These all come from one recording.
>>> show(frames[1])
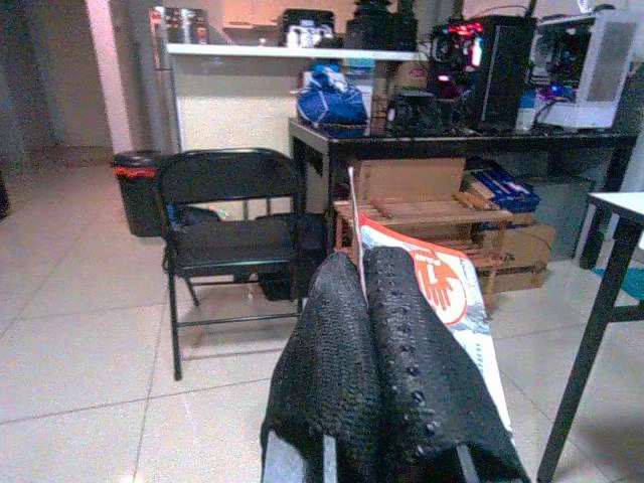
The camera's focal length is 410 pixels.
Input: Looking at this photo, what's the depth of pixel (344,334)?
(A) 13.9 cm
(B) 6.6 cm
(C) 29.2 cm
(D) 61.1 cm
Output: (B) 6.6 cm
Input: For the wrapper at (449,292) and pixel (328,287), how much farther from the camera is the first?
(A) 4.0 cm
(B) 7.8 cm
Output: (A) 4.0 cm
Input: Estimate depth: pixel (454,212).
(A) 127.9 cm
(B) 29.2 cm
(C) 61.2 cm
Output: (A) 127.9 cm
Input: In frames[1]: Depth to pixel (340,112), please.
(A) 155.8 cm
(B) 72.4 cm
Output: (A) 155.8 cm
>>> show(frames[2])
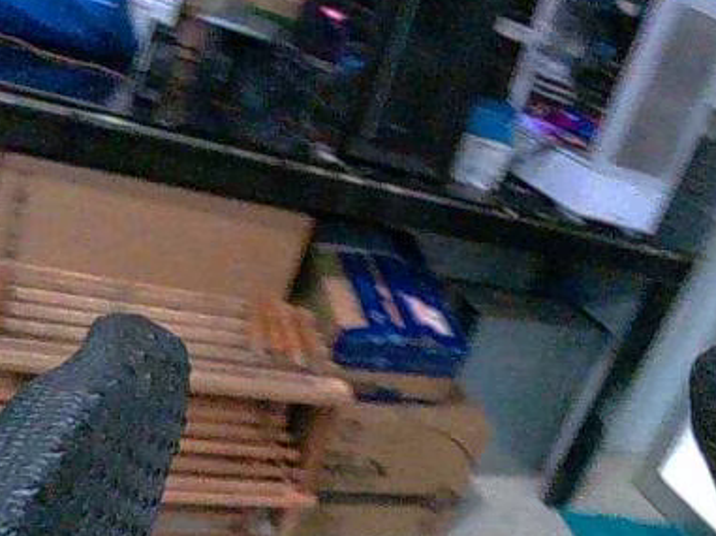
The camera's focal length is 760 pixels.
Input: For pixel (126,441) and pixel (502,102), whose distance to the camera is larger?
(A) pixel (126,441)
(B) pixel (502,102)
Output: (B) pixel (502,102)
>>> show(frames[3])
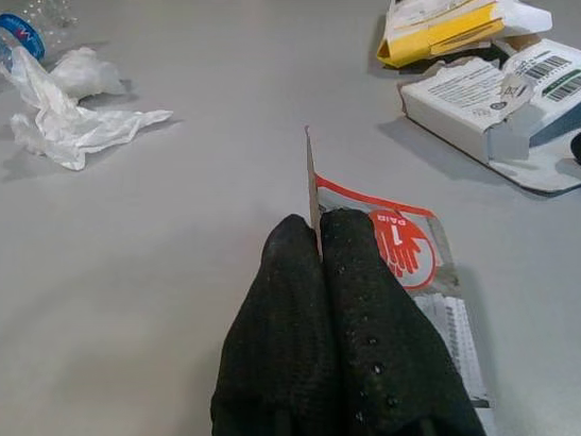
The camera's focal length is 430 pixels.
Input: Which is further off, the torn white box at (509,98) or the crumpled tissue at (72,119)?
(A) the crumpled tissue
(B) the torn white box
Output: (A) the crumpled tissue
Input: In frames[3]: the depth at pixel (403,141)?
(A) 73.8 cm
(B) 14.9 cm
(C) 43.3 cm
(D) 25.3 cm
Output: (D) 25.3 cm
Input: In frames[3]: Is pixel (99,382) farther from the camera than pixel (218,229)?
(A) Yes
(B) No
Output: (B) No
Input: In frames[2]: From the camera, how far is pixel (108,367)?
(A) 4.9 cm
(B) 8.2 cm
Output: (B) 8.2 cm
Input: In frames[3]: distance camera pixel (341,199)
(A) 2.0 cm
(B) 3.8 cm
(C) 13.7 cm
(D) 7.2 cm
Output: (C) 13.7 cm
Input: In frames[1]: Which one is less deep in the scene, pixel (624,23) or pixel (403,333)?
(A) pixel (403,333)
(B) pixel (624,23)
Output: (A) pixel (403,333)
